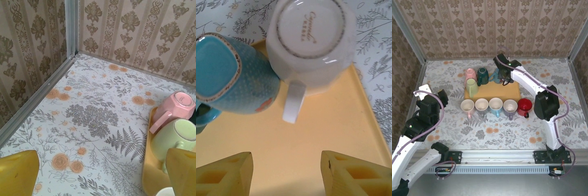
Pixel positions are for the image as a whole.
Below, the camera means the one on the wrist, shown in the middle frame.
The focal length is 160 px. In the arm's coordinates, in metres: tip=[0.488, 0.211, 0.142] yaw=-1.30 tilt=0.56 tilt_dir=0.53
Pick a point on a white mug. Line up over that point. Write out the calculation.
White mug: at (310, 41)
Spot straight below the gripper: (300, 133)
Offset right in the image ≈ 0.016 m
Offset up in the image ≈ 0.075 m
Image right, in the arm's axes = (cos(yaw), sin(yaw)) = (cos(-1.30), sin(-1.30)) = (0.267, -0.964)
Image up, in the arm's axes = (-sin(yaw), cos(yaw)) = (0.964, 0.267)
Move = offset right · image right + offset up · image up = 0.016 · (0.267, -0.964) + 0.075 · (0.964, 0.267) = (0.077, 0.005) m
New position = tip + move = (0.488, 0.211) + (0.077, 0.005) = (0.565, 0.216) m
Distance to move = √(0.077² + 0.005²) = 0.077 m
Lined up to begin with (within 0.02 m)? 0.077 ≥ 0.02, so no
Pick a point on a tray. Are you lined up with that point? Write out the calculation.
Tray: at (324, 123)
Spot straight below the gripper: (300, 133)
Offset right in the image ≈ 0.033 m
Offset up in the image ≈ 0.013 m
Image right, in the arm's axes = (cos(yaw), sin(yaw)) = (cos(-1.30), sin(-1.30)) = (0.267, -0.964)
Image up, in the arm's axes = (-sin(yaw), cos(yaw)) = (0.964, 0.267)
Move = offset right · image right + offset up · image up = 0.033 · (0.267, -0.964) + 0.013 · (0.964, 0.267) = (0.021, -0.028) m
New position = tip + move = (0.488, 0.211) + (0.021, -0.028) = (0.509, 0.183) m
Distance to move = √(0.021² + (-0.028)²) = 0.035 m
Lined up (within 0.02 m)? 0.035 ≥ 0.02, so no
